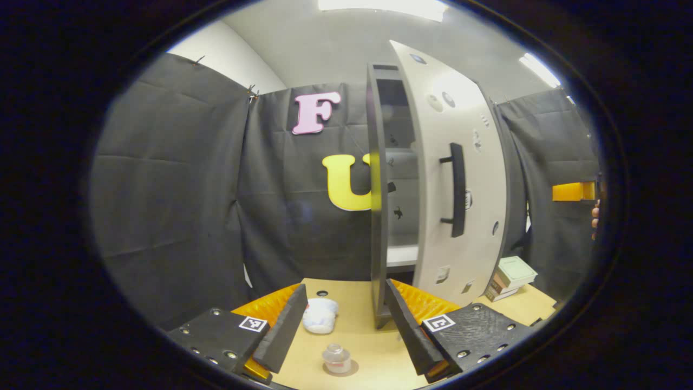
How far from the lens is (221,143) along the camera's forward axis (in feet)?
2.552

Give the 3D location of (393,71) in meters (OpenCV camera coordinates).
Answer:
(0.152, -0.448, 0.382)

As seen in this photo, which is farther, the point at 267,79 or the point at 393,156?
the point at 267,79

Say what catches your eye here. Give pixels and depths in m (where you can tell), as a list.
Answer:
- cabinet [377, 206]
- bare shelf [404, 253]: 0.460 m
- table [357, 303]: 0.658 m
- small clear bottle [335, 357]
- black door handle [458, 189]
- round coaster [352, 370]

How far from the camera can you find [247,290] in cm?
79.7

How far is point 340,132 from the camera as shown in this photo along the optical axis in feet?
3.019

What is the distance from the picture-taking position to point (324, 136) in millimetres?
923

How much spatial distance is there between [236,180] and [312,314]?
0.898 meters

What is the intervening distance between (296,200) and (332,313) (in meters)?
0.638

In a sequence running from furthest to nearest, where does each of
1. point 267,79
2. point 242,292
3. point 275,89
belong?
point 275,89, point 267,79, point 242,292

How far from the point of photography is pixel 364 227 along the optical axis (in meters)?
0.858

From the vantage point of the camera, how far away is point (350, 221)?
86.5cm

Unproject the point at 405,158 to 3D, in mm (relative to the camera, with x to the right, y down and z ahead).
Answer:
(252, -186, 676)

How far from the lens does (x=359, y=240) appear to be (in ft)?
2.830

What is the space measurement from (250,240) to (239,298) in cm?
43.0

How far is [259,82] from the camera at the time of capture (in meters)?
1.518

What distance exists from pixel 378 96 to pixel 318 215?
2.246ft

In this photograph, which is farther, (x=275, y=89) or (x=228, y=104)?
(x=275, y=89)
